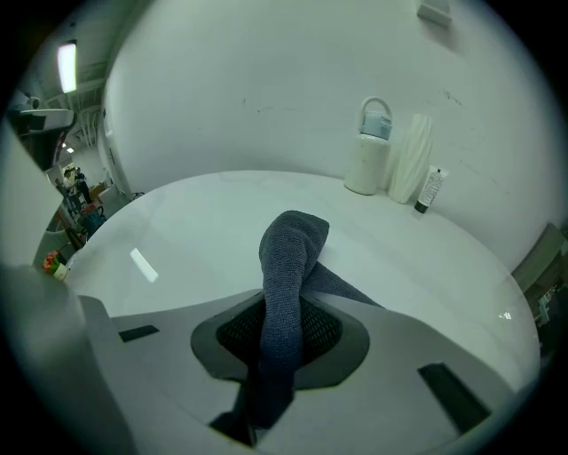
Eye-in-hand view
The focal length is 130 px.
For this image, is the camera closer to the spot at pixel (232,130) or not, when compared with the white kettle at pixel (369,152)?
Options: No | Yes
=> No
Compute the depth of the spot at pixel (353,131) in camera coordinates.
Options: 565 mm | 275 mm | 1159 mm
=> 275 mm
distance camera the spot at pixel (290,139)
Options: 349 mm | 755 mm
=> 349 mm
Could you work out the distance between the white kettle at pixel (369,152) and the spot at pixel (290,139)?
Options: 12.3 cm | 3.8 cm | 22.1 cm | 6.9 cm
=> 22.1 cm
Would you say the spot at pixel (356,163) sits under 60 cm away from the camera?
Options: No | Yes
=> Yes
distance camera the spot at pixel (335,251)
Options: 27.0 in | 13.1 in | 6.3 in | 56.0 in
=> 6.3 in
